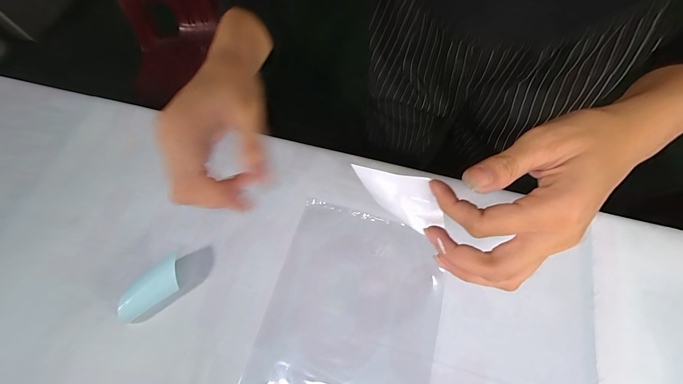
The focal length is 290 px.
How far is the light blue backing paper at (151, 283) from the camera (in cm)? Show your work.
Edges: (176, 252), (121, 321)
True span ≈ 10.9 cm
Apparent span = √((176 − 121)² + (321 − 252)²) = 88 px
Distance = focal length × true span ÷ apparent span = 290 × 10.9 ÷ 88 = 35.9 cm
